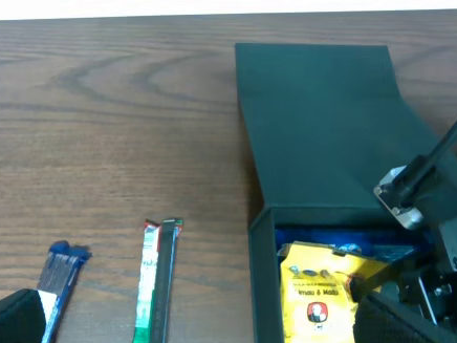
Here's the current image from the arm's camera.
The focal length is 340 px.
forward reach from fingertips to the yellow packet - 17.1 centimetres
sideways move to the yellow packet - Right 10.9 centimetres
